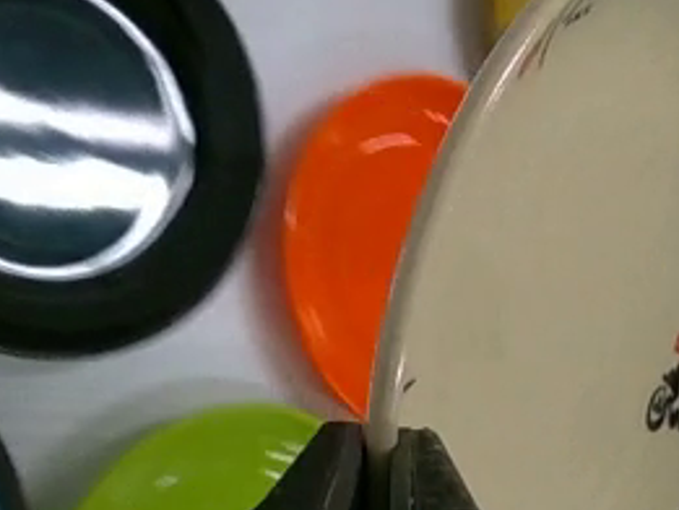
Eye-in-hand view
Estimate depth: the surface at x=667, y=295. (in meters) 0.220
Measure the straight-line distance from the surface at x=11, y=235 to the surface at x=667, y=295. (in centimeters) 20.3
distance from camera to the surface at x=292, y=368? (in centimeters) 38.4
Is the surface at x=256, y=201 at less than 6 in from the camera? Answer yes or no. no
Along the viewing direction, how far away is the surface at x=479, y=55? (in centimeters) 46.2
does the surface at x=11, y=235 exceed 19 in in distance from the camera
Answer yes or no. no
